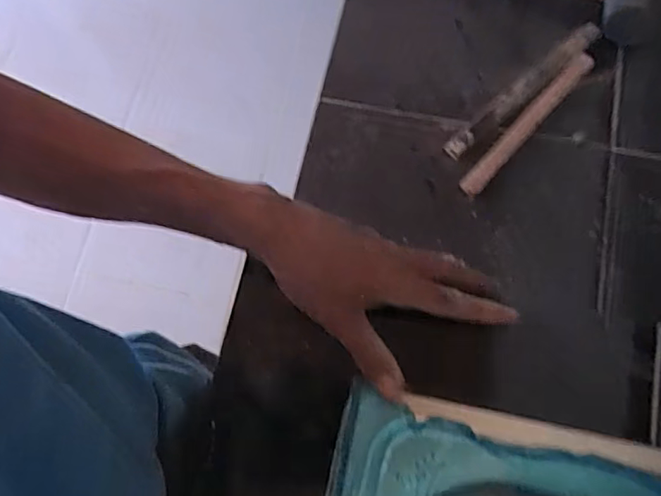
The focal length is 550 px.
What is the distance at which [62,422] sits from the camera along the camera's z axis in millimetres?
270

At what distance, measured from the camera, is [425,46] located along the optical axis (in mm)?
612

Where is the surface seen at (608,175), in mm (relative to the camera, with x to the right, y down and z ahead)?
(271, -71, 536)

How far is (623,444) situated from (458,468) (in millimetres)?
109

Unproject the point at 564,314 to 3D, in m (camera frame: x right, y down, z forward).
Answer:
(0.207, 0.059, 0.487)

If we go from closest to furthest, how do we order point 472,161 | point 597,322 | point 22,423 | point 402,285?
point 22,423, point 402,285, point 597,322, point 472,161

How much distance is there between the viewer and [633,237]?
520 mm

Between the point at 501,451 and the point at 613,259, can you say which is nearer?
the point at 501,451

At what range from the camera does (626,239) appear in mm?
518

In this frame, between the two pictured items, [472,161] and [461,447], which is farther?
[472,161]

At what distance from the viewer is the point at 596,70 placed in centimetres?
57.6

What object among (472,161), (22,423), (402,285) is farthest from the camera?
(472,161)

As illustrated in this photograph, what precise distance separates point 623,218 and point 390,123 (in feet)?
0.804

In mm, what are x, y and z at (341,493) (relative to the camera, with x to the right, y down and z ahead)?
(7, 163, 366)

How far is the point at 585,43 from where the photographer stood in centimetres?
57.5

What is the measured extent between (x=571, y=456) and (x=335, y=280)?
19.4cm

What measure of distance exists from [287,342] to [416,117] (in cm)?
29.8

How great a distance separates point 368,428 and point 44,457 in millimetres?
200

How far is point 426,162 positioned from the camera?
0.557m

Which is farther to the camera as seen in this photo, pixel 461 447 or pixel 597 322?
pixel 597 322

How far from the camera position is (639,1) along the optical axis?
0.539 meters

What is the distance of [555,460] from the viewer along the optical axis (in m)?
0.364

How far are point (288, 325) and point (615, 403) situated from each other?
0.967ft
